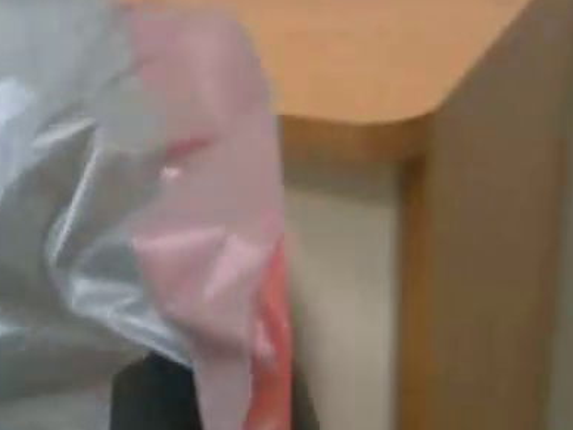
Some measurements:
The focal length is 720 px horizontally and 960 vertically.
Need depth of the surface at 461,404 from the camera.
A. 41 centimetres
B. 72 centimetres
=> A
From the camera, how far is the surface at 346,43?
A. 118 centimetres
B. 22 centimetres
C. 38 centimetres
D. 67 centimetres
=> C
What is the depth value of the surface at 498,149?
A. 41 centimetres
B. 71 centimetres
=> A
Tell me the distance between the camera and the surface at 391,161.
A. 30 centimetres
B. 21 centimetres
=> A
